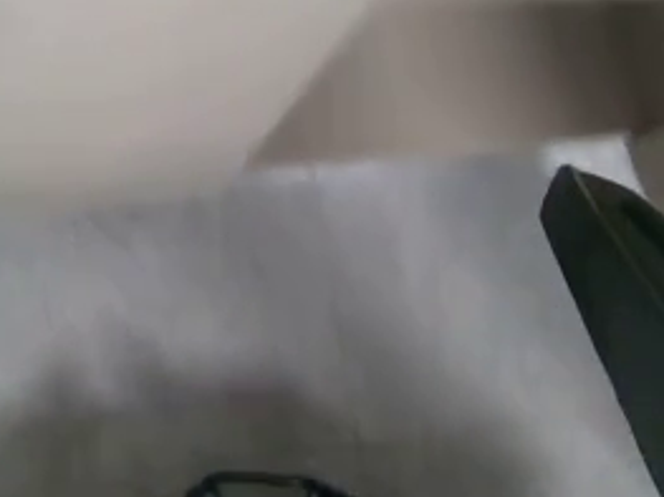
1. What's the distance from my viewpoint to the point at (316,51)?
about 16.4 in
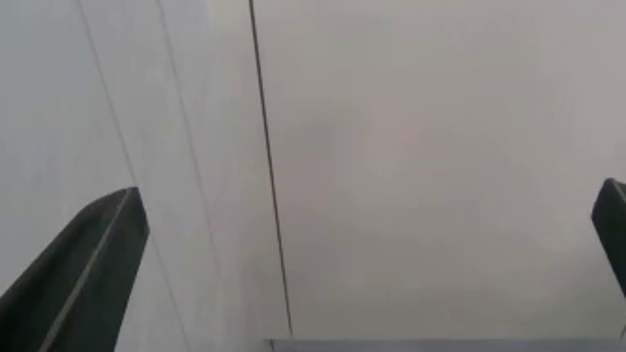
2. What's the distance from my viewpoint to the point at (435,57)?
about 23.1 in
